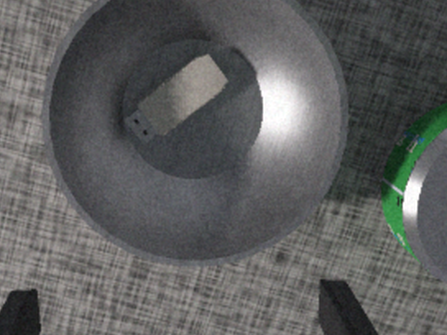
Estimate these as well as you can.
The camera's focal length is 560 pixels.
Give an estimate of the distance between the bowl near (221, 150) and the plug near (176, 99).
3.3 centimetres.

Taking 40 centimetres as the threshold, is the bowl near (221, 150) beyond it from the camera? Answer yes or no.
No.

Tell me the distance between the camera and the plug near (176, 99).
24.4 centimetres.

How far from the camera would you say the surface at (245, 58) is?
25.0 centimetres.

Along the viewing direction, how far away is the surface at (24, 193)?
26.2 centimetres.

What's the as-the-crow-flies distance from the surface at (245, 58) to the surface at (78, 94)?
7.5 centimetres.

